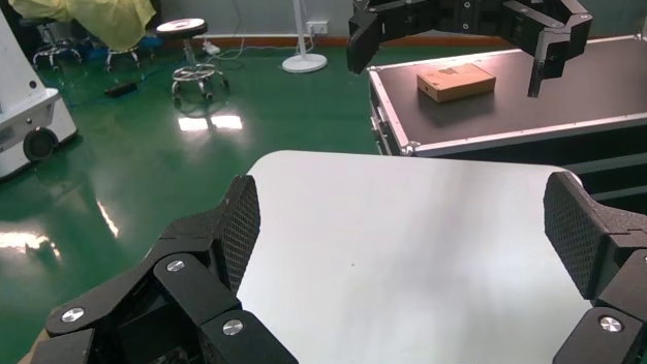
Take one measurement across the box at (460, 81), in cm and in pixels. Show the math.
Real size ≈ 27.9 cm
Endpoints: (420, 88), (493, 76)
Apparent size = √((493 − 420)² + (88 − 76)²) = 74 px
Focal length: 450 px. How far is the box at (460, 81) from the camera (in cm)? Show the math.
Depth = focal length × real size ÷ apparent size = 450 × 27.9 ÷ 74 = 169.7 cm
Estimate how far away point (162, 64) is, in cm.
354.2
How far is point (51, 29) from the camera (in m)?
3.98
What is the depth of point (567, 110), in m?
1.53
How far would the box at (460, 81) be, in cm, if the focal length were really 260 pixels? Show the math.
Depth = focal length × real size ÷ apparent size = 260 × 27.9 ÷ 74 = 98.0 cm
